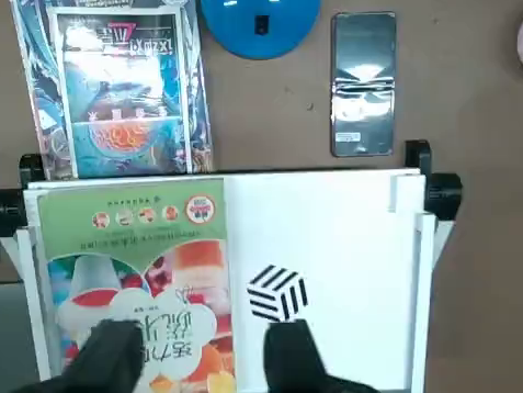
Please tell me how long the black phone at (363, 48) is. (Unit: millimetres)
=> End to end, the black phone at (363, 48) spans about 165 mm.
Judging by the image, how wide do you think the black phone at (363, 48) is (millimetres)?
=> Edge to edge, the black phone at (363, 48) spans 76 mm.
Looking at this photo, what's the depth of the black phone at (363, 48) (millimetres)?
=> The black phone at (363, 48) lies at roughly 500 mm from the camera.
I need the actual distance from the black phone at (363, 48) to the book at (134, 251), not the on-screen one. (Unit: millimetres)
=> A straight line from the black phone at (363, 48) to the book at (134, 251) would be 351 mm long.
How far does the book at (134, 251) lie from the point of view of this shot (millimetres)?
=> The distance from the camera to the book at (134, 251) is 403 mm.
